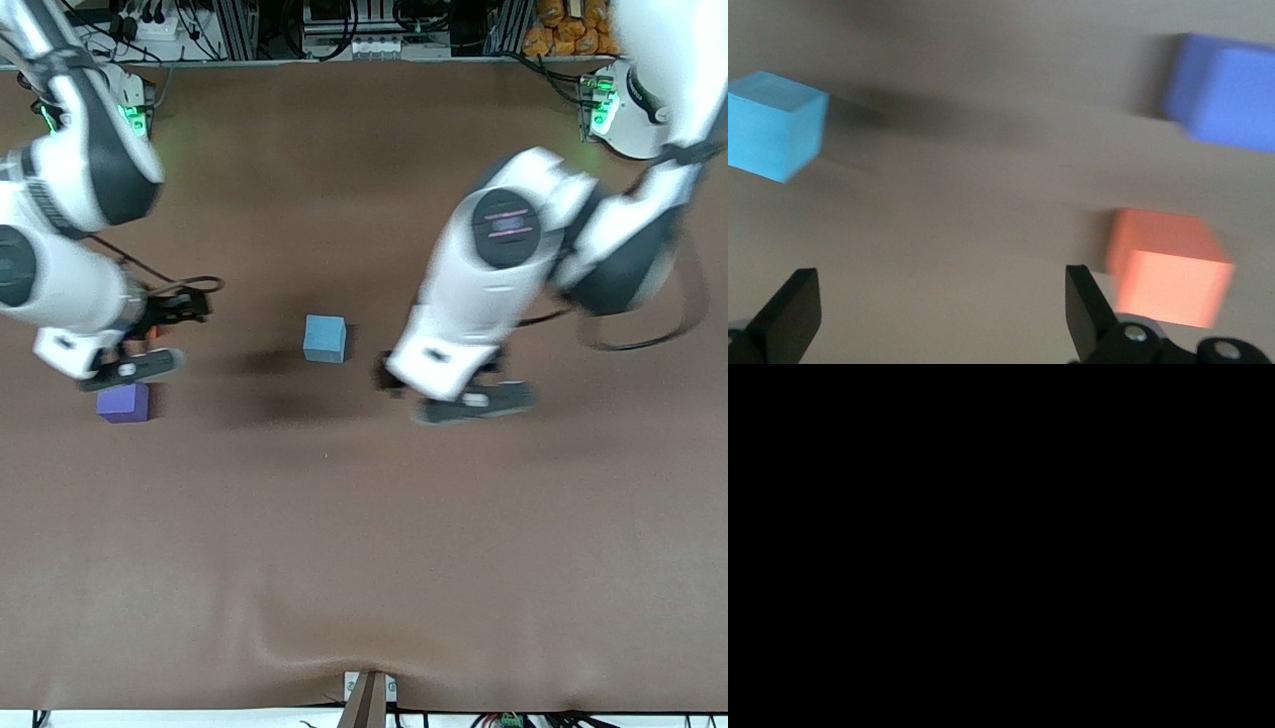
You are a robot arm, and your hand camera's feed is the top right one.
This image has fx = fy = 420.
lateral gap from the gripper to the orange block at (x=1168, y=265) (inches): right by 6.1
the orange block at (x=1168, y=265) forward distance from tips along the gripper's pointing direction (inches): 5.1
